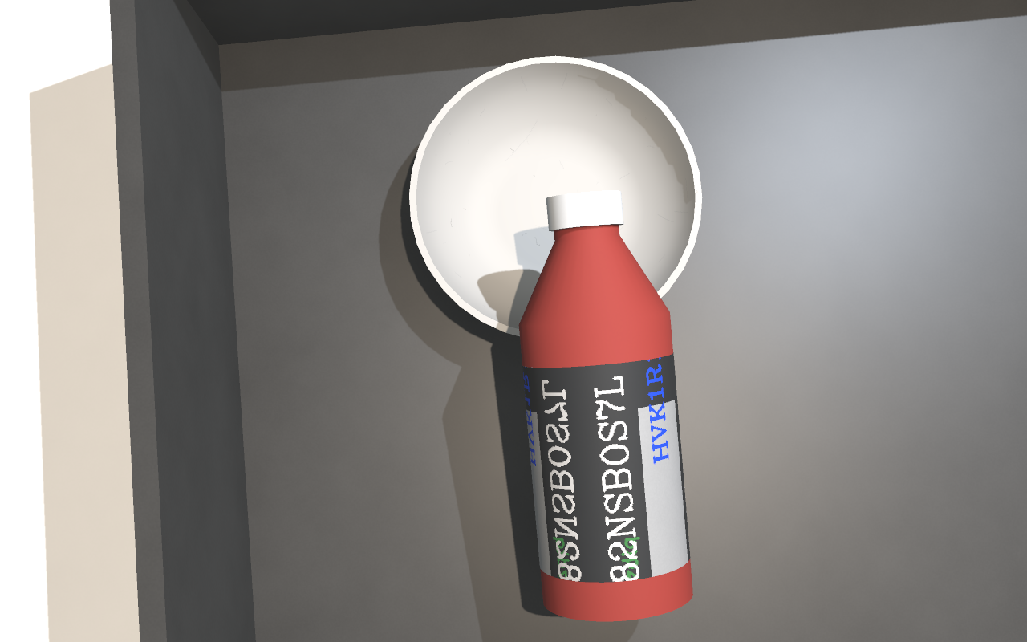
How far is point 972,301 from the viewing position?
0.485 m

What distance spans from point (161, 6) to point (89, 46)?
0.366 feet

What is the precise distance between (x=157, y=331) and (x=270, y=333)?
0.112 m

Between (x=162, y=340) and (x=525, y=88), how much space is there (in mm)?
201

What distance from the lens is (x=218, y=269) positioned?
0.463m

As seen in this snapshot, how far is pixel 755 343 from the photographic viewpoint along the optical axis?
48.3 centimetres

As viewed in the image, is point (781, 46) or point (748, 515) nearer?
point (748, 515)

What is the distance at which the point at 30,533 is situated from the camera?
1.556 ft

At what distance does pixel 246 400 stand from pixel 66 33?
202mm

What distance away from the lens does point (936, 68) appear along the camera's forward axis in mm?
501

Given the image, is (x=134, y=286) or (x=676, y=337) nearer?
(x=134, y=286)

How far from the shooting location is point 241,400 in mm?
479

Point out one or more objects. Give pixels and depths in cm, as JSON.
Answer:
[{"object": "bowl", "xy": [539, 156], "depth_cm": 49.1}]

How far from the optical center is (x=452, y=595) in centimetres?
46.7

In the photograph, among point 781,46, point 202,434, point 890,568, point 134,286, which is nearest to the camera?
point 134,286

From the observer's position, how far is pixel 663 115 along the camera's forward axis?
1.519ft

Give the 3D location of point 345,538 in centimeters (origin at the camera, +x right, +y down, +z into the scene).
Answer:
(-7.6, 9.8, 47.1)

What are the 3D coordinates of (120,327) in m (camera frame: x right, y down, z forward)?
(-0.184, 0.003, 0.487)
